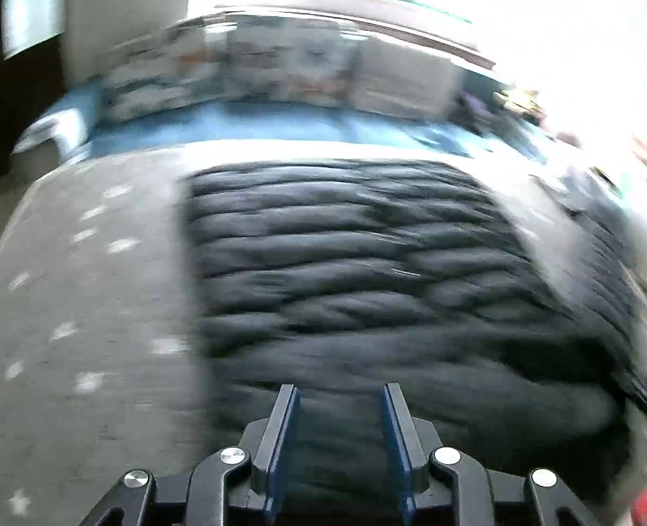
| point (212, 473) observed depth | 6cm. |
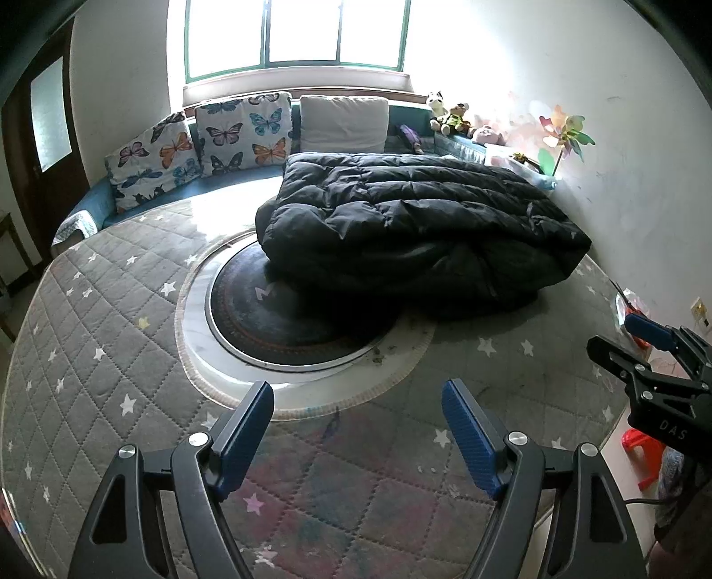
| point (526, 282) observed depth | 32cm. |
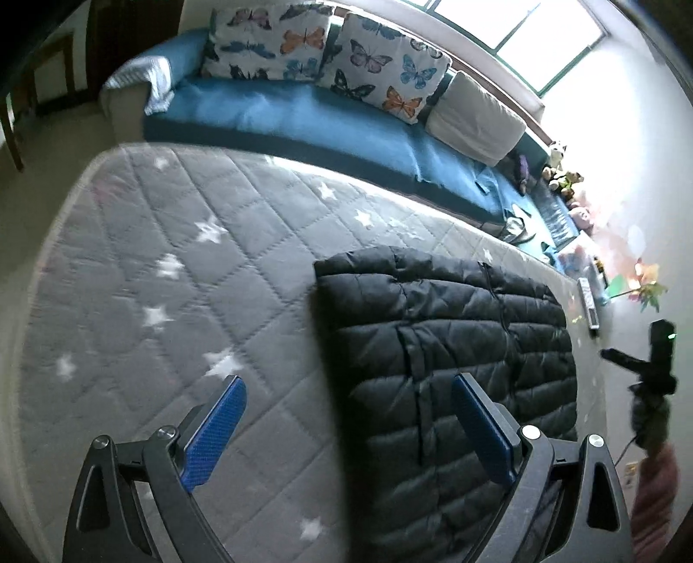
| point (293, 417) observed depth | 22cm. |
